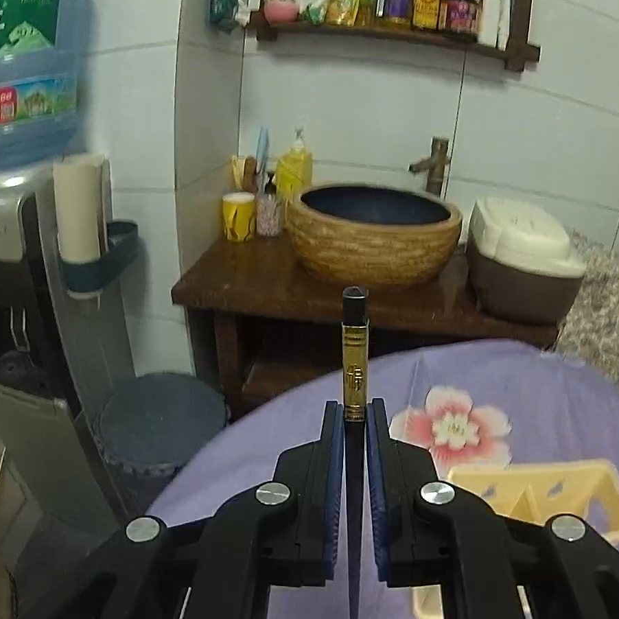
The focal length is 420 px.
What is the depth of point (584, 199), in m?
1.116
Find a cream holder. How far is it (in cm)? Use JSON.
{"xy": [547, 494], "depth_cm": 29.0}
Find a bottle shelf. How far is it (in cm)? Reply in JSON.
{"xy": [396, 31], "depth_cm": 85.3}
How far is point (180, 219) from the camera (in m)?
0.799
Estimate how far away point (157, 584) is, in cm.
5.6
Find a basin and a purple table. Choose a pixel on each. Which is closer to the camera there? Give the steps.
Basin: at (375, 240), depth ≈ 75.8 cm
Purple table: at (595, 394), depth ≈ 57.6 cm
Comparison: 57.6 < 75.8
Answer: purple table
